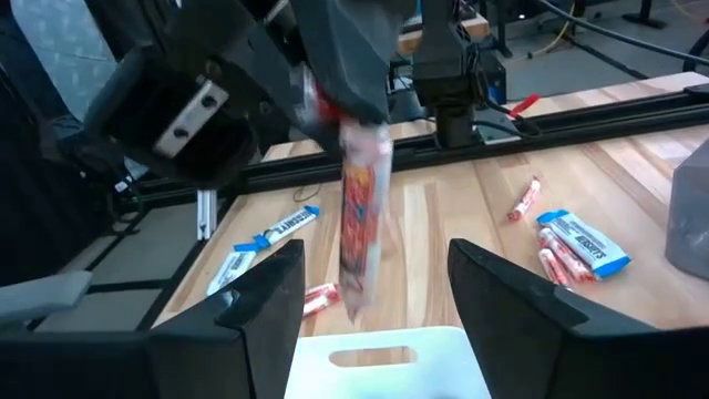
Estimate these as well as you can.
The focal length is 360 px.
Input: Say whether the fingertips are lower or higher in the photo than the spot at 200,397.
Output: Higher
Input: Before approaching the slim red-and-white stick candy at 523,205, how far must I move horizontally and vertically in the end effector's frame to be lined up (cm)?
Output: 17.8 cm right; 9.5 cm down
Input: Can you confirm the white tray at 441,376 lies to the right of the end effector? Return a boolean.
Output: True
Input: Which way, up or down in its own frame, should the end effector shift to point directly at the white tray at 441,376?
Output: Down
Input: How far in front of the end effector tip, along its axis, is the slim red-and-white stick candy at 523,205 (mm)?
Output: 274 mm
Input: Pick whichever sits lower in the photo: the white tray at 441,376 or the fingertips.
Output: The white tray at 441,376
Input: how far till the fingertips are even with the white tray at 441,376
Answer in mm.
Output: 74 mm
